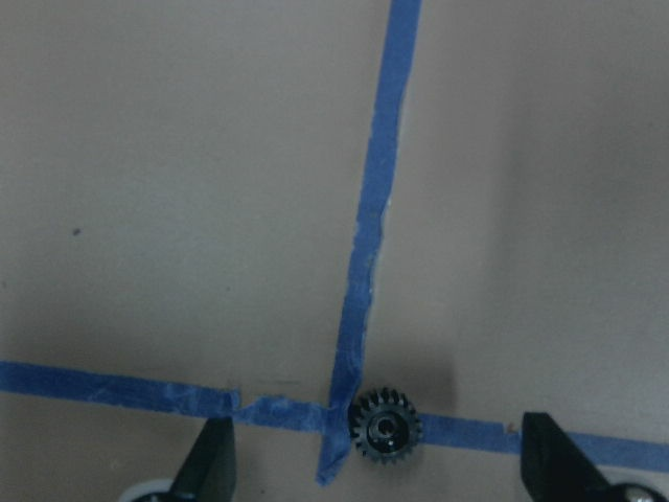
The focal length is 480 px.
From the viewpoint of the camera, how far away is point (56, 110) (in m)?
0.15

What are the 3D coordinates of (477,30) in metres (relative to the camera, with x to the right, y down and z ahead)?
(0.046, -0.074, 0.160)

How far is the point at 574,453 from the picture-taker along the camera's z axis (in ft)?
0.39

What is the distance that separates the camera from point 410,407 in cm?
15.7

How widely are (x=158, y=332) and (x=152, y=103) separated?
2.91 inches

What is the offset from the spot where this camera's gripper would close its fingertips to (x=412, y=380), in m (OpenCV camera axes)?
(0.013, -0.015, 0.002)

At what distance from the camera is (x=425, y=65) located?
0.524 ft

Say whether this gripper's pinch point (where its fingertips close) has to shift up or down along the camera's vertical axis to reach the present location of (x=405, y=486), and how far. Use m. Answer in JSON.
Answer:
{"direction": "down", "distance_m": 0.021}

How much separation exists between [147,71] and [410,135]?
0.286 ft

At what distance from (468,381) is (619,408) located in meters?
0.05

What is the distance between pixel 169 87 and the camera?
0.511 ft

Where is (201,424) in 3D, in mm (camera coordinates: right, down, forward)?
(-45, 56, 159)

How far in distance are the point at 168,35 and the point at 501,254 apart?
5.12 inches

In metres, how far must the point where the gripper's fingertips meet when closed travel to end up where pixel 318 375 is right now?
0.03

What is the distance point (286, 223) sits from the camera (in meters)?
0.16

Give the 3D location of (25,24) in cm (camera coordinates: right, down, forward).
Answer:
(-9.9, -7.3, 15.3)

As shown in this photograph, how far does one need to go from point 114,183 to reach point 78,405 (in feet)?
0.24

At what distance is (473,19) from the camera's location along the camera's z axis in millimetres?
160

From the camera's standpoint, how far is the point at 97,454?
158 mm

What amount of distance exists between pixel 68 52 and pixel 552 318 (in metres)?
0.18

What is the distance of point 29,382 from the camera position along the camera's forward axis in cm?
15.6

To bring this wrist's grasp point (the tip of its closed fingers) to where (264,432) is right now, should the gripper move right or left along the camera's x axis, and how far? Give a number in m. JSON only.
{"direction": "left", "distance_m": 0.036}
